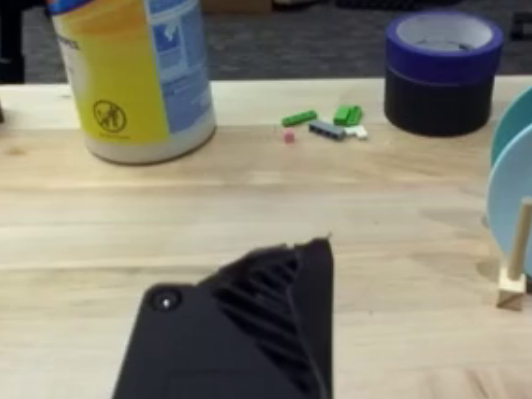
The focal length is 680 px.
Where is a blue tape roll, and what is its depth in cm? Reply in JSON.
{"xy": [454, 30], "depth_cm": 60.0}
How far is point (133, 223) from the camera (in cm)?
48.3
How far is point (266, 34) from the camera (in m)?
3.007
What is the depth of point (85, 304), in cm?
41.9
